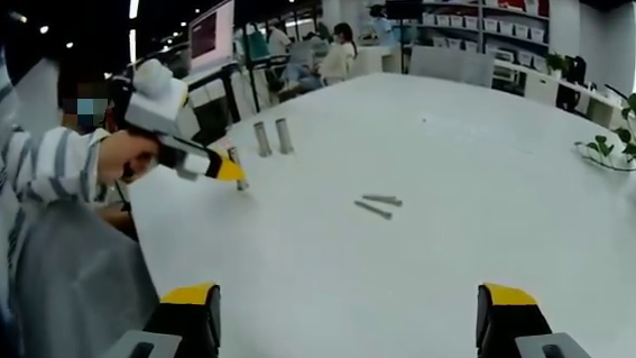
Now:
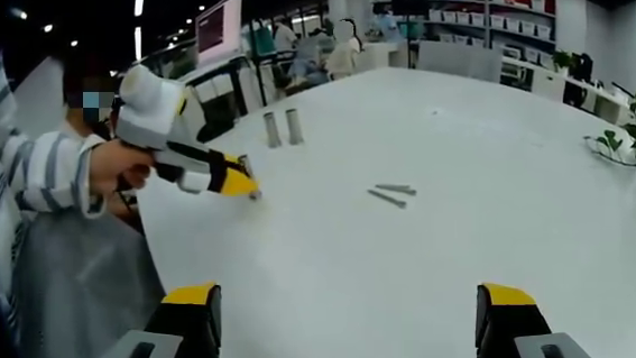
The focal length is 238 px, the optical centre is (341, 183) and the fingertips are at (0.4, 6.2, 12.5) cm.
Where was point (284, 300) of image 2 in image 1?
[276, 305]
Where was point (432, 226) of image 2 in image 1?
[418, 236]
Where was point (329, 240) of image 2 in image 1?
[317, 250]
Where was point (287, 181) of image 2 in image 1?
[277, 191]
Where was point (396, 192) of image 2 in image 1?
[383, 203]
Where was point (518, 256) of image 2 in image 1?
[507, 263]
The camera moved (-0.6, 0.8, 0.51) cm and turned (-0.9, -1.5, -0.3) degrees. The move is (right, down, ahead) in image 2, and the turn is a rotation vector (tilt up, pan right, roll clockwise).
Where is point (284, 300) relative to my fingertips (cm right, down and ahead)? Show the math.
Match in image 1: (276, 305)
Lens distortion: too large to triangulate
Depth ~ 18.6 cm
Right of the camera ~ -5.0 cm
Down from the camera ~ 10.2 cm
Offset = (right, down, depth) - fingertips = (-5.0, 10.2, 18.6) - (0.4, 6.2, 12.5) = (-5.4, 4.0, 6.1) cm
If I closed now, would that point be between the fingertips? no
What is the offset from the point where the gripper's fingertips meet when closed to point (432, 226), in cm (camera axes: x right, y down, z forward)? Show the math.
Match in image 1: (418, 236)
Lens distortion: small
Without the rotation = (418, 236) rotated by (0.9, 1.5, 0.3) degrees = (424, 233)
Parallax in x = 424 - 432 = -8 px, too small to triangulate
Depth ~ 23.8 cm
Right of the camera ~ 9.6 cm
Down from the camera ~ 4.6 cm
Offset = (right, down, depth) - fingertips = (9.6, 4.6, 23.8) - (0.4, 6.2, 12.5) = (9.2, -1.6, 11.3) cm
If I closed now, would that point be between the fingertips? no
